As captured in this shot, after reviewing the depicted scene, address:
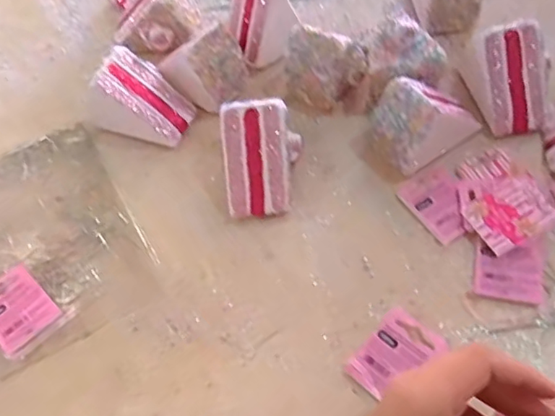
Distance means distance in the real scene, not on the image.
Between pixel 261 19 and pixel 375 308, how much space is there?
0.884 ft

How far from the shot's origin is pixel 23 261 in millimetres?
429

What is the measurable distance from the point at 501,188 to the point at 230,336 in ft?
0.775

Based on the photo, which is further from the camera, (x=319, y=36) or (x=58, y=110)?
(x=58, y=110)

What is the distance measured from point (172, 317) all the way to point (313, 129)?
211mm

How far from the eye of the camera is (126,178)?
46.9 cm

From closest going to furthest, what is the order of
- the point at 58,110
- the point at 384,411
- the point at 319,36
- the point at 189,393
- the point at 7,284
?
the point at 384,411 < the point at 189,393 < the point at 7,284 < the point at 319,36 < the point at 58,110

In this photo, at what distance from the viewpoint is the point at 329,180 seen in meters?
0.468

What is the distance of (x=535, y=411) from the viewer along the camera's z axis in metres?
0.297

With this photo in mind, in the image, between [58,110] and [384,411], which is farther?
[58,110]

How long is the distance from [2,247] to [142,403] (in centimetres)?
17.8

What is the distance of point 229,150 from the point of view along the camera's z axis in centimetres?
42.9

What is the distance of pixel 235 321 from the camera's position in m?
0.398

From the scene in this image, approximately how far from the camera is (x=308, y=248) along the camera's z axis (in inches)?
16.83

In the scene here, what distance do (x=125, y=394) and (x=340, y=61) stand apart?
308 mm

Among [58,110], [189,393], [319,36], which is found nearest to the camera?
[189,393]

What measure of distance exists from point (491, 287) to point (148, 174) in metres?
0.286

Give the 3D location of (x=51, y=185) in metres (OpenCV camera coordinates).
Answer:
(-0.193, -0.019, 0.471)

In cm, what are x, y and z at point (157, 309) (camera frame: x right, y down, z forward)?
(-8.8, 7.4, 40.4)

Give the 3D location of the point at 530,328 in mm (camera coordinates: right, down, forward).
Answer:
(174, 83, 381)

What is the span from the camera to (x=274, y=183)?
0.434 metres

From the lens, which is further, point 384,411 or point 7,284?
point 7,284

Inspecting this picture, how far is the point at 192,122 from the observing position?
1.634 feet
